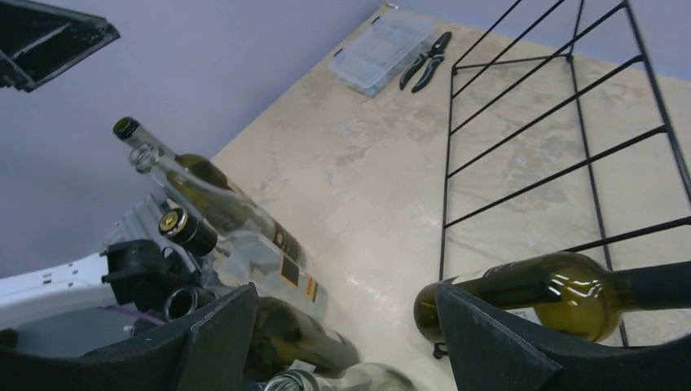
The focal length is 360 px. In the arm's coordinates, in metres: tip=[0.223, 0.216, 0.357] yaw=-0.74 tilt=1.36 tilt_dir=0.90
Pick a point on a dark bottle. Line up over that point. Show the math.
Dark bottle: at (555, 288)
Going straight down, the gripper lands at: (444, 388)
Offset right in the image: about 0.112 m
Offset up in the image: about 0.043 m
Image right, in the arm's axes = (cos(yaw), sin(yaw)) = (cos(-0.74), sin(-0.74)) = (0.738, -0.674)
Image up, in the arm's axes = (-sin(yaw), cos(yaw)) = (0.674, 0.738)
Move = offset right * image right + offset up * image up = 0.112 * (0.738, -0.674) + 0.043 * (0.674, 0.738) = (0.112, -0.044) m
Target = tip + move = (0.223, 0.216) + (0.112, -0.044) = (0.335, 0.172) m
Length of the move = sqrt(0.112^2 + (-0.044)^2) = 0.120 m
Lined up to begin with (within 0.02 m)? 0.120 >= 0.02, so no
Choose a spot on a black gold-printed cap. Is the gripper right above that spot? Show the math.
Black gold-printed cap: at (183, 230)
Going straight down, the gripper lands at: (444, 388)
Offset right in the image: about -0.174 m
Offset up in the image: about 0.101 m
Image right, in the arm's axes = (cos(yaw), sin(yaw)) = (cos(-0.74), sin(-0.74)) = (0.738, -0.674)
Image up, in the arm's axes = (-sin(yaw), cos(yaw)) = (0.674, 0.738)
Move = offset right * image right + offset up * image up = -0.174 * (0.738, -0.674) + 0.101 * (0.674, 0.738) = (-0.060, 0.192) m
Target = tip + move = (0.223, 0.216) + (-0.060, 0.192) = (0.163, 0.408) m
Length of the move = sqrt((-0.060)^2 + 0.192^2) = 0.201 m
Lined up (within 0.02 m)? 0.201 >= 0.02, so no
